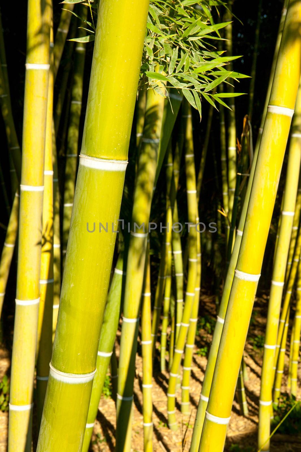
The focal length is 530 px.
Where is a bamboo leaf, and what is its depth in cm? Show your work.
Position in the image: (229, 94)
Edge pixels: (215, 95), (246, 93)
Span in the image = sqrt((246 - 215)^2 + (95 - 93)^2) = 31 px
True span ≈ 9.2 cm
Distance = focal length * true span / span in the image = 530 * 9.2 / 31 = 157.3 cm
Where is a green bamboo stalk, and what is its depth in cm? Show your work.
Position in the image: (231, 271)
Edge pixels: (193, 449), (285, 9)
Span in the image = sqrt((285 - 193)^2 + (449 - 9)^2) = 450 px
True span ≈ 167.1 cm
Distance = focal length * true span / span in the image = 530 * 167.1 / 450 = 196.8 cm
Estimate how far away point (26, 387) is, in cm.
190.2
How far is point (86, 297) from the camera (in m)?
1.34
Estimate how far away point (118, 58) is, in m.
1.25
